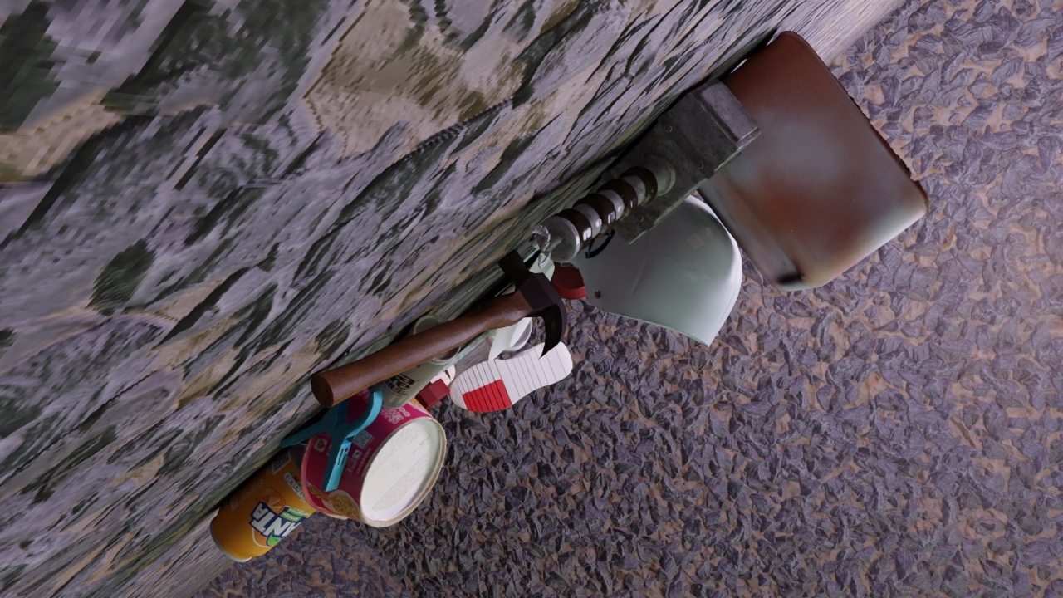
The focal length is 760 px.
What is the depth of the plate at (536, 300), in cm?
106.1
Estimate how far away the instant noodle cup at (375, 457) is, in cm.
88.7
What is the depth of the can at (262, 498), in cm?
91.6
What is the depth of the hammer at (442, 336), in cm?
72.9
